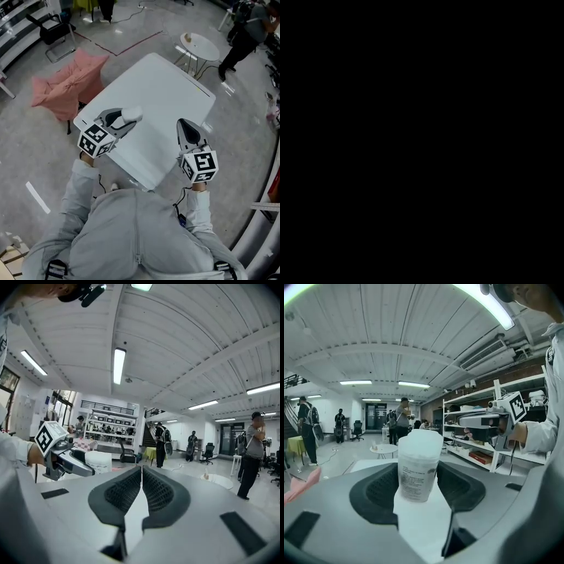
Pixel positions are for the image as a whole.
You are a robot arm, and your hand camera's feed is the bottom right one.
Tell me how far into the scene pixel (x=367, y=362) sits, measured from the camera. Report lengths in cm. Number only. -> 188.4
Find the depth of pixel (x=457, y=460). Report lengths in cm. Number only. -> 244.1
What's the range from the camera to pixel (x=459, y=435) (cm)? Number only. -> 318.3
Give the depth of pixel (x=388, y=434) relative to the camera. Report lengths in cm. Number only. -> 510.7
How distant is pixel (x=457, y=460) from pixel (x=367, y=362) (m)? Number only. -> 4.214
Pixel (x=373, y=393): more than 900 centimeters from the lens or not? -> no
